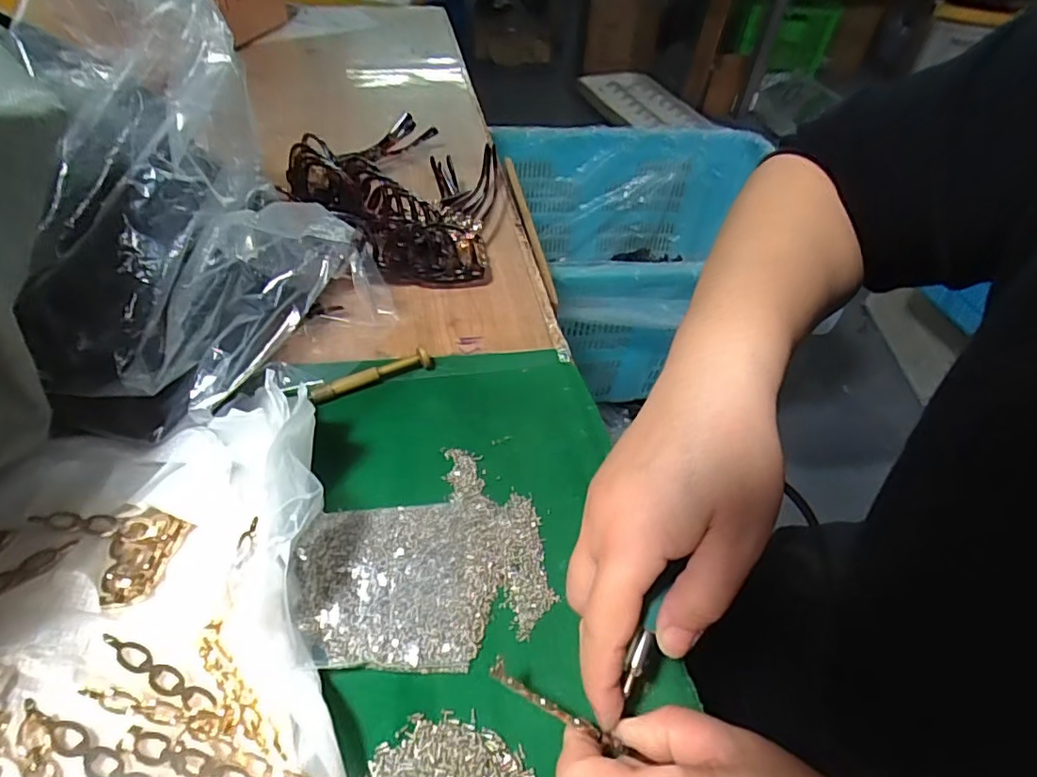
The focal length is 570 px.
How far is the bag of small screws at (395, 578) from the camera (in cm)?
27.4
